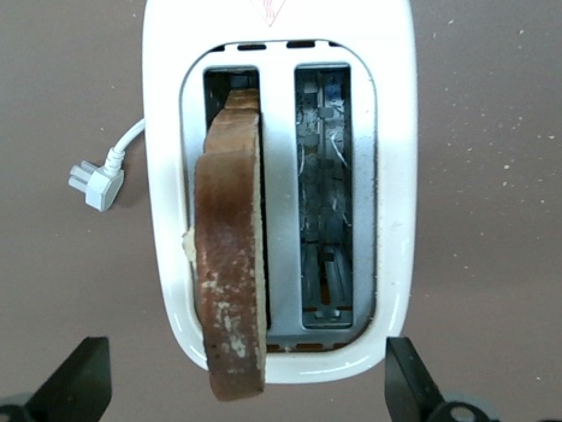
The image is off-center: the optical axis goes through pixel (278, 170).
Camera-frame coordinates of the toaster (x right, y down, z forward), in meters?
(-0.002, -0.070, 0.203)

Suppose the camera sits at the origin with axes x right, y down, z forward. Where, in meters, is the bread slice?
(-0.016, 0.029, 0.147)

